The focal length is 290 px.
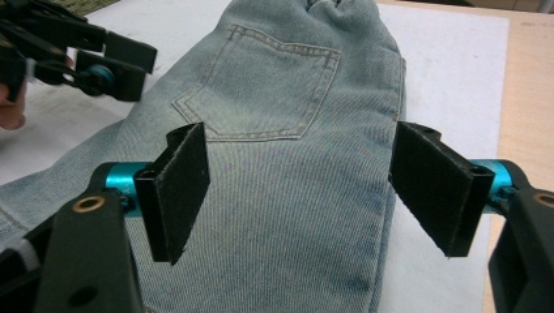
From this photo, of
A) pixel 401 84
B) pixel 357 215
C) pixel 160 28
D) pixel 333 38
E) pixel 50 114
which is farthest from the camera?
pixel 160 28

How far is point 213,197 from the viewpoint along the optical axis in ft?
0.513

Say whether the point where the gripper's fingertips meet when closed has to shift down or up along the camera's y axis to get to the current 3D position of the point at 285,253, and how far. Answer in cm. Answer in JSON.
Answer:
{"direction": "down", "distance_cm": 4.1}

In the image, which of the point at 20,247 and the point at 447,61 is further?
the point at 447,61

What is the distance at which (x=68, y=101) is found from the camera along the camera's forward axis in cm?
27.2

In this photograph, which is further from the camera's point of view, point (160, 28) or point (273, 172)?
point (160, 28)

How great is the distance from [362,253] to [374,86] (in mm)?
119

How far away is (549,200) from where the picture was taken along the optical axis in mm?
67

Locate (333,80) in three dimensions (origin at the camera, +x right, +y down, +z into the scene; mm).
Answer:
(42, -56, 208)

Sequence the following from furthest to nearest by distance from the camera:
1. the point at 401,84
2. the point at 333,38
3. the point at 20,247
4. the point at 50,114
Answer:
the point at 50,114 → the point at 333,38 → the point at 401,84 → the point at 20,247

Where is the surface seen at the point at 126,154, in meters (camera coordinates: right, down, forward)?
(-0.098, -0.001, 0.184)

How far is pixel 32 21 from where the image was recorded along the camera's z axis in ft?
0.640

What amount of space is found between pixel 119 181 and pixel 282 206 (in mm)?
88

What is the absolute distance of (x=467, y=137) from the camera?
0.649ft

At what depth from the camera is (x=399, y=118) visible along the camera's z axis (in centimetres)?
18.3

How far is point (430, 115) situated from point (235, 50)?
16.1cm

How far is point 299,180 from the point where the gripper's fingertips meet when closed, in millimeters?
47

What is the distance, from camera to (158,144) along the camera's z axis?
0.609ft

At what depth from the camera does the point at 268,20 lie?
0.766ft

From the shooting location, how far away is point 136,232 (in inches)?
5.84

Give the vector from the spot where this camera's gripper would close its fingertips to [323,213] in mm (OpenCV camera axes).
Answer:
(15, 23, 33)

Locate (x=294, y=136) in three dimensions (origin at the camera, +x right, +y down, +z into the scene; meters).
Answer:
(0.011, -0.012, 0.179)

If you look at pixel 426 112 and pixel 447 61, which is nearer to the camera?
pixel 426 112

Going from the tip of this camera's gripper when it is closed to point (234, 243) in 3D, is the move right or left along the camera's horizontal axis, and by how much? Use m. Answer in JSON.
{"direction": "left", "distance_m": 0.030}

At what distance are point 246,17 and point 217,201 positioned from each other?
0.550 feet

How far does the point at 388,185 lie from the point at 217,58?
0.533ft

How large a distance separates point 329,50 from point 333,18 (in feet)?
0.097
